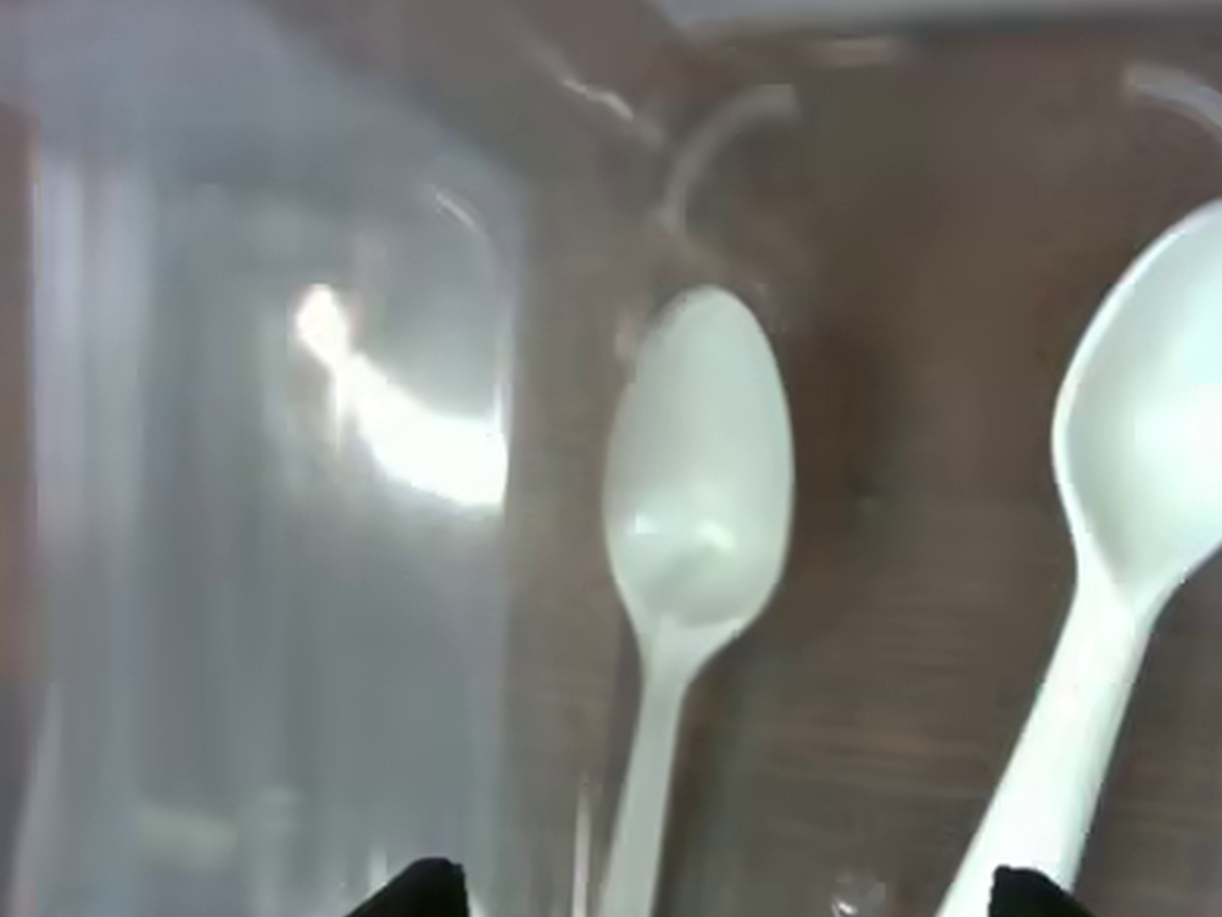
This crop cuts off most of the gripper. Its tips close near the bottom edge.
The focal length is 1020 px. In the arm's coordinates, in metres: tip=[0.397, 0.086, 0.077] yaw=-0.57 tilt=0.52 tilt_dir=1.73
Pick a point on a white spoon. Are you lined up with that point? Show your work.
White spoon: pixel (696, 478)
Where the gripper would land: (907, 718)
Gap right in the picture ≈ -0.041 m
Gap up in the picture ≈ 0.042 m
Picture right, in the arm's axes = (cos(yaw), sin(yaw)) = (cos(-0.57), sin(-0.57)) = (0.842, -0.540)
Picture up, in the arm's axes = (-sin(yaw), cos(yaw)) = (0.540, 0.842)
Move = gap right × picture right + gap up × picture up = -0.041 × (0.842, -0.540) + 0.042 × (0.540, 0.842) = (-0.012, 0.058) m
Goal = tip + move = (0.397, 0.086) + (-0.012, 0.058) = (0.385, 0.144) m
Length of the move = √((-0.012)² + 0.058²) = 0.059 m
Lined up (within 0.02 m)? 0.059 ≥ 0.02, so no
